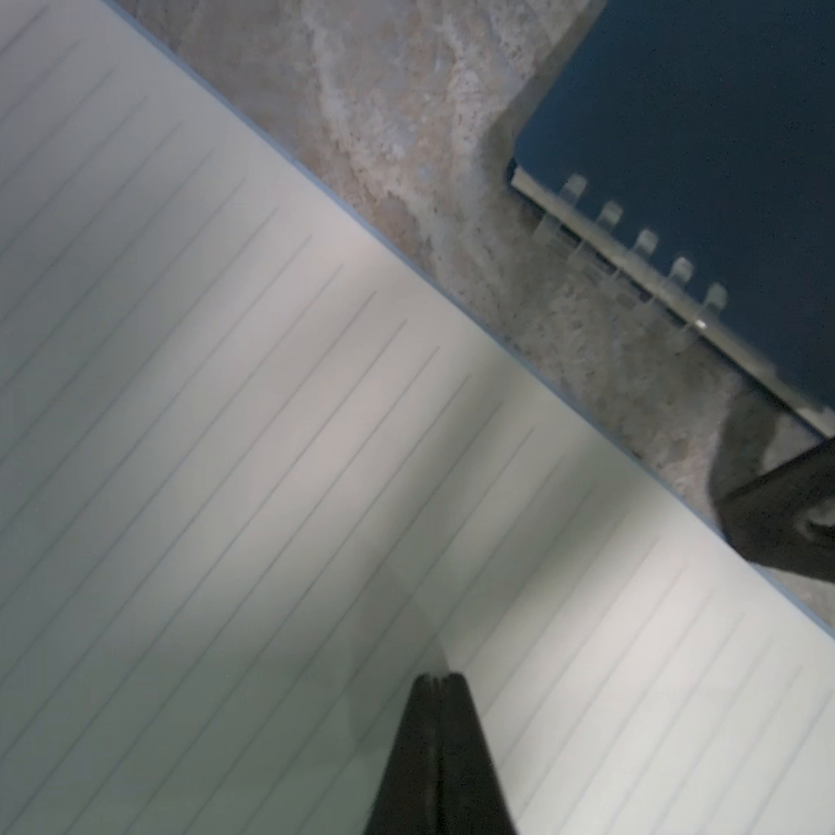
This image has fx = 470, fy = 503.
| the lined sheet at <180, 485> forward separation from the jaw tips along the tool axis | 0.018 m |
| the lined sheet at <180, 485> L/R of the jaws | Left |
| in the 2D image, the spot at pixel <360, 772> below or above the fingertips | Below |
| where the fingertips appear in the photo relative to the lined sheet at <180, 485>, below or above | Below |
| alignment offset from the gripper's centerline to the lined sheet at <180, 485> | Left 0.053 m, up 0.034 m |
